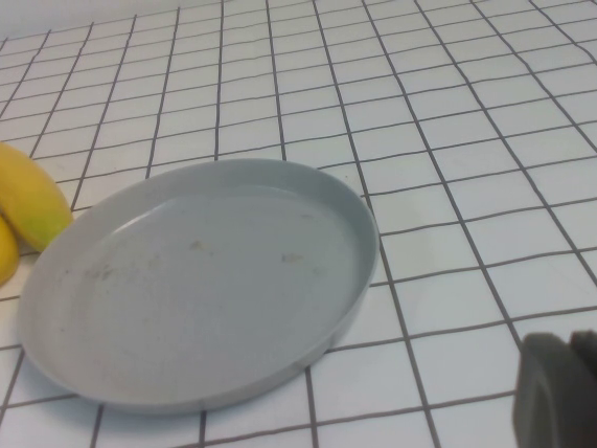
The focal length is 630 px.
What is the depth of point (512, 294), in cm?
31.3
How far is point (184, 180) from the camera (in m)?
0.409
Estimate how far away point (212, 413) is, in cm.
28.4
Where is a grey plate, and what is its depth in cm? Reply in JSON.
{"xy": [204, 283], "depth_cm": 34.9}
